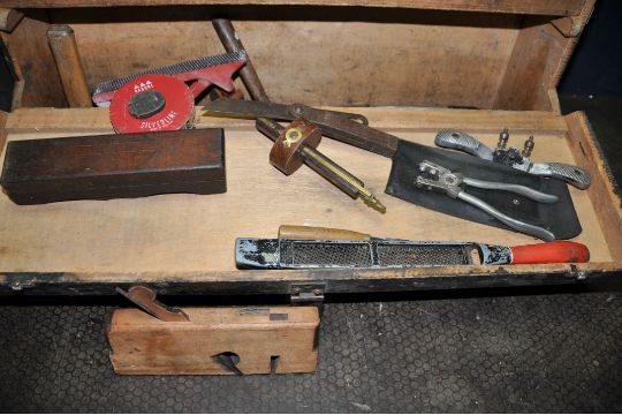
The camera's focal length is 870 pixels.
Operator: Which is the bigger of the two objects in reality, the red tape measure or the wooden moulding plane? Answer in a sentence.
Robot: Looking at the red tape measure and the wooden moulding plane, the one that is larger in reality is the wooden moulding plane.
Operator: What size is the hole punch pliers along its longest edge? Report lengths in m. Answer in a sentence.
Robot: At full length, the hole punch pliers measure close to 0.199 m.
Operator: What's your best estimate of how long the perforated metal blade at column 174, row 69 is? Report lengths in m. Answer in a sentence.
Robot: The overall length of the perforated metal blade at column 174, row 69 works out to 0.226 m.
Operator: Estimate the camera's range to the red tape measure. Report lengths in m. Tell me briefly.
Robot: The red tape measure sits 1.174 m from the camera.
